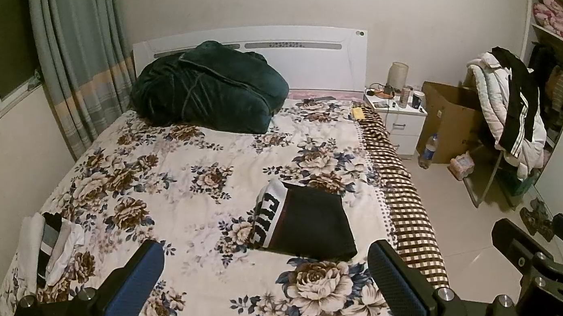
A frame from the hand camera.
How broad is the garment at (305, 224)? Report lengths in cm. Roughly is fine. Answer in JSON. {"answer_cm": 31}
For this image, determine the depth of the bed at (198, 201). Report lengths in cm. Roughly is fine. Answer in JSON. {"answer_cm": 91}
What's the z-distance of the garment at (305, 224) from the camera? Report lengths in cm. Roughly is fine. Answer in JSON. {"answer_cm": 74}
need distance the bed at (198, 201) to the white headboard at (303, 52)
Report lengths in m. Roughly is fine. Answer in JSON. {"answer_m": 1.26}
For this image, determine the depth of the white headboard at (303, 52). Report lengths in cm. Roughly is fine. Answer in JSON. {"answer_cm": 159}
